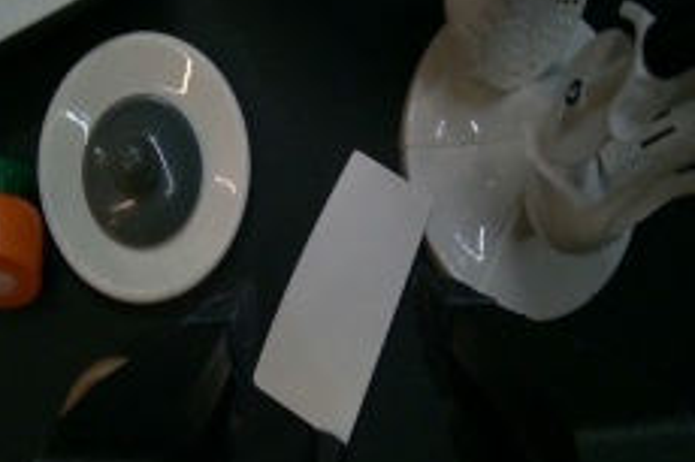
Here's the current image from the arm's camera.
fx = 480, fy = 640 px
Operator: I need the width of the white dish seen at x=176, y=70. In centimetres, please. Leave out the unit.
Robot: 9.8
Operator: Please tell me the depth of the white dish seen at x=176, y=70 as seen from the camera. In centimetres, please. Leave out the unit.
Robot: 23.4
